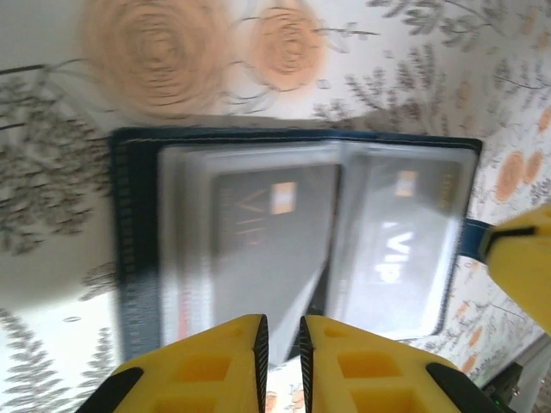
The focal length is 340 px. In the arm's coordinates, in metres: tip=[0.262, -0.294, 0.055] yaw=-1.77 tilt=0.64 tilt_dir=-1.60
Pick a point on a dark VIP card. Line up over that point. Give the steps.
Dark VIP card: pixel (272, 215)
Where the gripper would land: (233, 282)
Gap right in the picture ≈ 0.017 m
Gap up in the picture ≈ 0.022 m
Picture right, in the arm's axes = (cos(yaw), sin(yaw)) = (cos(-1.77), sin(-1.77)) = (-0.198, -0.980)
Picture up, in the arm's axes = (-sin(yaw), cos(yaw)) = (0.980, -0.198)
Move = gap right × picture right + gap up × picture up = 0.017 × (-0.198, -0.980) + 0.022 × (0.980, -0.198) = (0.018, -0.021) m
Target = tip + move = (0.262, -0.294) + (0.018, -0.021) = (0.280, -0.315) m
Distance to move = √(0.018² + (-0.021)²) = 0.028 m
Lined up before the move (within 0.02 m)? 0.028 ≥ 0.02, so no
